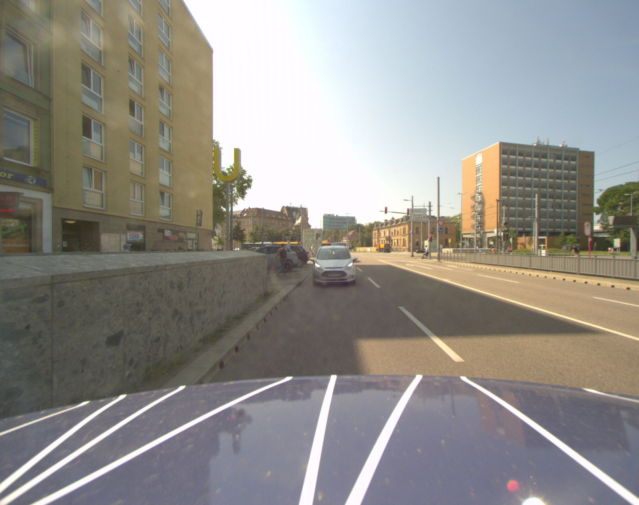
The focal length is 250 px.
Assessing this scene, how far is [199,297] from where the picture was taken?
3.96m

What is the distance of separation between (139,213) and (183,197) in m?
5.02

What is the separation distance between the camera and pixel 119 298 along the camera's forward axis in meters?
2.53

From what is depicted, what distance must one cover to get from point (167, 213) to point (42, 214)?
8.83 meters

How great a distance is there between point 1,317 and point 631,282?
1616cm

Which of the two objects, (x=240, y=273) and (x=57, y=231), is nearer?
(x=240, y=273)

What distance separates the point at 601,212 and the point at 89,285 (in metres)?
113

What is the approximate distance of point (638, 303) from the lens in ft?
22.7

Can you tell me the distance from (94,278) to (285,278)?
35.3 feet

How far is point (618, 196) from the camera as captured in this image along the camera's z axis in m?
64.9

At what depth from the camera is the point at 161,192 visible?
20095 millimetres

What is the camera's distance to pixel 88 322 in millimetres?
2248

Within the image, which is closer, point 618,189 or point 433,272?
point 433,272

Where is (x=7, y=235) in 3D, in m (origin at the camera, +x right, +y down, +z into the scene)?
(-12.88, -0.71, 11.28)

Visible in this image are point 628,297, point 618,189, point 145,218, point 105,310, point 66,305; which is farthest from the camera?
point 618,189

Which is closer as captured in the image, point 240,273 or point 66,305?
point 66,305

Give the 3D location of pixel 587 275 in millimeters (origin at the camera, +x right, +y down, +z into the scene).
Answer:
(11893, 1028, 10497)

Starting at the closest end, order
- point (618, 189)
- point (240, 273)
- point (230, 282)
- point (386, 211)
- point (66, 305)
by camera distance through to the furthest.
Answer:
1. point (66, 305)
2. point (230, 282)
3. point (240, 273)
4. point (386, 211)
5. point (618, 189)

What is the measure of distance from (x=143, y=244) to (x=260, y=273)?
15.5 m

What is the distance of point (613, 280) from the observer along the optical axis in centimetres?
955

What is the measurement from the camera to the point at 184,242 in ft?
75.5

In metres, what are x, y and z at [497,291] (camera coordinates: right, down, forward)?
(6.24, 1.38, 8.48)

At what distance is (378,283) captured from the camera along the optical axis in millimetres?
10882
